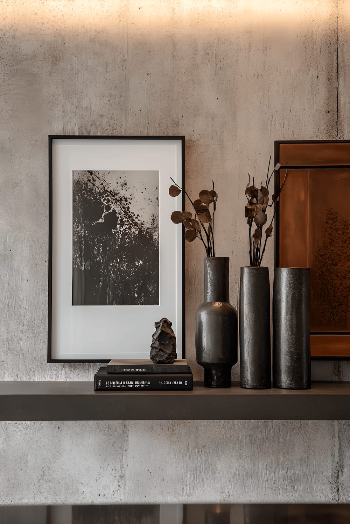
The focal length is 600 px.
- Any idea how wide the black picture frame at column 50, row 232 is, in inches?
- Approximately 16.7 in.
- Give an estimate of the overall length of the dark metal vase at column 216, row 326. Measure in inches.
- I'd guess 14.4 in.
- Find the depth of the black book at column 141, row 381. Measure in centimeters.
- I'd estimate 162.2 cm.
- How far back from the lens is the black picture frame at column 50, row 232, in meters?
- Around 1.836 m.
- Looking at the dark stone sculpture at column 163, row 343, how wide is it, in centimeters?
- 6.8 cm, roughly.
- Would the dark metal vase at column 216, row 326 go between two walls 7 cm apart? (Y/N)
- N
